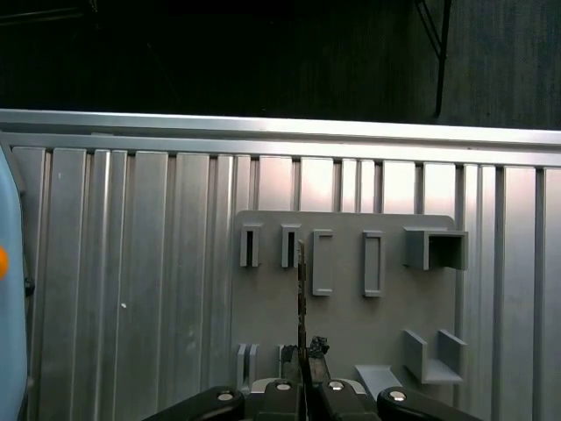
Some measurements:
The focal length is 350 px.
viewer distance to the surface at (367, 185) (cm): 33
the surface at (124, 101) depth from viewpoint (cm): 117
the surface at (90, 257) depth value (cm): 33
the surface at (514, 93) depth (cm): 121
depth order the surface at (480, 65) vs the surface at (224, 189) - farther: surface at (480, 65)
Distance (the surface at (174, 117), the surface at (480, 65)) (cm): 127
range the surface at (90, 257) to the surface at (514, 93) (cm): 142
